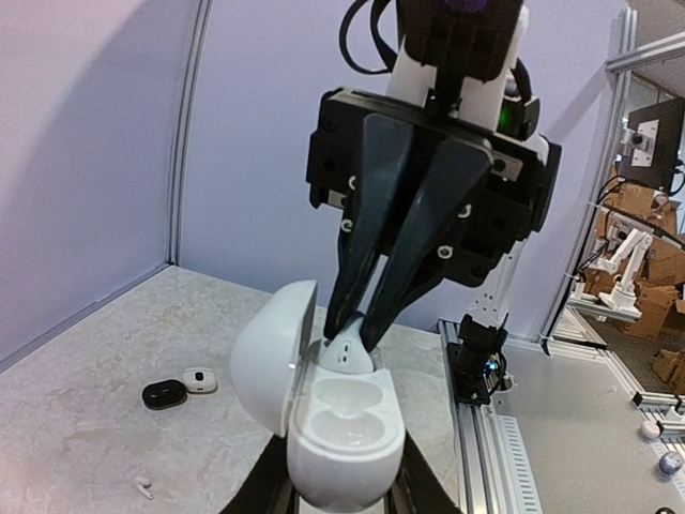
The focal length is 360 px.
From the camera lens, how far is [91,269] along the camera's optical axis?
2.100 ft

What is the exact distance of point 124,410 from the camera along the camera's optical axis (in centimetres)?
41.9

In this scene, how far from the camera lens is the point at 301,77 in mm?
771

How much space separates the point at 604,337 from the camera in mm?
2806

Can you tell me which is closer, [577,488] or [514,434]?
[577,488]

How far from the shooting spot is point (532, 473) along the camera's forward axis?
1.407 ft

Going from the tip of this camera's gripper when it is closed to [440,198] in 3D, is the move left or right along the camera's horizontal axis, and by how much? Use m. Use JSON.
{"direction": "right", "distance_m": 0.032}

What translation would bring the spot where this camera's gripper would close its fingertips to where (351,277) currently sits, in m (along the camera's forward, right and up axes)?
(0.007, 0.003, 0.045)

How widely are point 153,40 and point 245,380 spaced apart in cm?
83.4

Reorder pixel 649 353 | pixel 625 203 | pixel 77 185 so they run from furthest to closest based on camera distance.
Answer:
1. pixel 625 203
2. pixel 649 353
3. pixel 77 185

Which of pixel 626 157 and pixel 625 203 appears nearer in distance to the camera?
pixel 626 157

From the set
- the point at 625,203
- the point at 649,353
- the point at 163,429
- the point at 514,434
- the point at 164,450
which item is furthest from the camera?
the point at 625,203

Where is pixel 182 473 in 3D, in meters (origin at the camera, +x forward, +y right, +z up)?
(0.356, -0.190, -0.269)

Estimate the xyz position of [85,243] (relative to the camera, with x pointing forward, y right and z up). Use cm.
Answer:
(60.8, -50.9, 1.5)

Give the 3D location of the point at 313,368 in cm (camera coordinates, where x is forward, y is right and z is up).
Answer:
(8.5, -0.6, -2.9)

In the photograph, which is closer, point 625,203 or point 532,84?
point 532,84

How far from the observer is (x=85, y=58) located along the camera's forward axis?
0.47 m

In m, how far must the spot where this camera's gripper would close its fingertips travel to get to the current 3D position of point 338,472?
0.04

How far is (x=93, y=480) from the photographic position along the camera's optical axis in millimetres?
301

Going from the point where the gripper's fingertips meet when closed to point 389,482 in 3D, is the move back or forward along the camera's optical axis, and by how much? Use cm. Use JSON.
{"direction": "back", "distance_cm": 3.1}

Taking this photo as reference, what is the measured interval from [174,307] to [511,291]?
30.58 inches

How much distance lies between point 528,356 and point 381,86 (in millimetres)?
717

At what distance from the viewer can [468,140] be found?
124mm

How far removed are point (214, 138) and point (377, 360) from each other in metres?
0.88

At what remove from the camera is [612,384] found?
2.225 feet

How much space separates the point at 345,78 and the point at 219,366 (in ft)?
2.12

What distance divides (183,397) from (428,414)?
38.7cm
